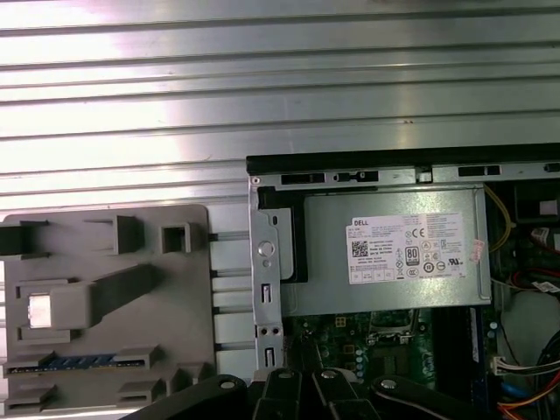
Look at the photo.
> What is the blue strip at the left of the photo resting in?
a slot in the grey holder
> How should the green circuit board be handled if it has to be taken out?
by its edges, with static protection
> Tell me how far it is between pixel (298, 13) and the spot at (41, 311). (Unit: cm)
42.7 centimetres
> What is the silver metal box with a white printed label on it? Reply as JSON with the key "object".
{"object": "computer power supply"}
